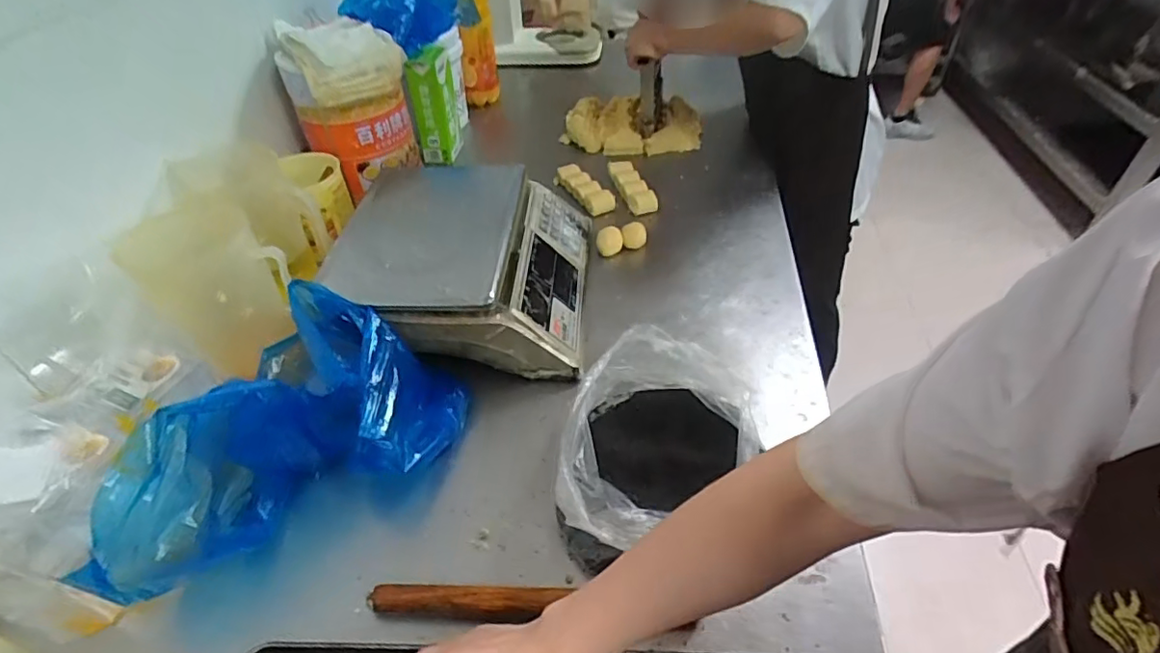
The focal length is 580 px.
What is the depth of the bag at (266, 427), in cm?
60.1
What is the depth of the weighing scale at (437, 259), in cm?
80.7
